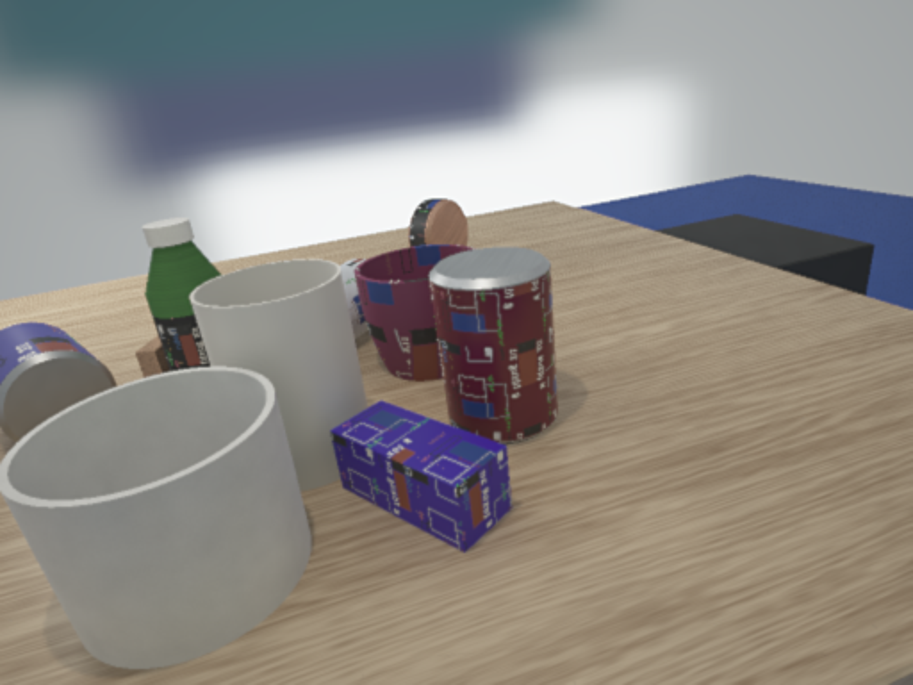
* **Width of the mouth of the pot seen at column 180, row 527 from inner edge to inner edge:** 11 centimetres
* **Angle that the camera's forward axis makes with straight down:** 66°
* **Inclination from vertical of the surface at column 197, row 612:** 1°
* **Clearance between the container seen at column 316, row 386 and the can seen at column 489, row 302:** 5 centimetres
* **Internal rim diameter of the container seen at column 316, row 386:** 8 centimetres
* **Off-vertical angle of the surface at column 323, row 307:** 0°
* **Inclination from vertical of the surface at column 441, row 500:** 0°
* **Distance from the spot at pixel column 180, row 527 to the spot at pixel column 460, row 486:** 12 centimetres
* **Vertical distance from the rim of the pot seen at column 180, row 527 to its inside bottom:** 8 centimetres
